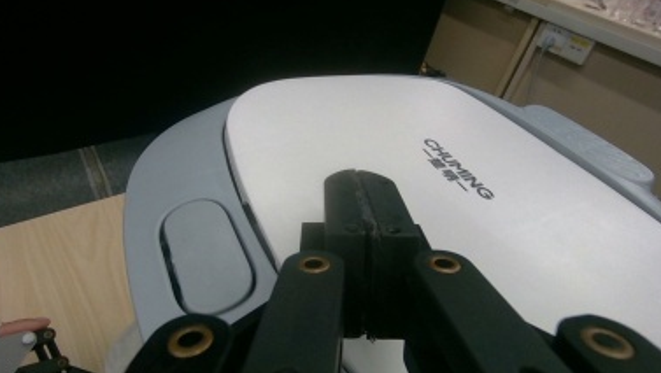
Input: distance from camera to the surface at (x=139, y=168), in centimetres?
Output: 14 cm.
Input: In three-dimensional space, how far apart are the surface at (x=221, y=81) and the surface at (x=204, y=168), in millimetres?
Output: 1171 mm.
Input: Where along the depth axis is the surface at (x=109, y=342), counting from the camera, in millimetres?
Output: 323 mm.
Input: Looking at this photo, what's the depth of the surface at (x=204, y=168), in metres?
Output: 0.13 m.
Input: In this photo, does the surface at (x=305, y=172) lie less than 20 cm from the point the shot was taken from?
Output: Yes.
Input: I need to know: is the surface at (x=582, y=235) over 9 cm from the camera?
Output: Yes.
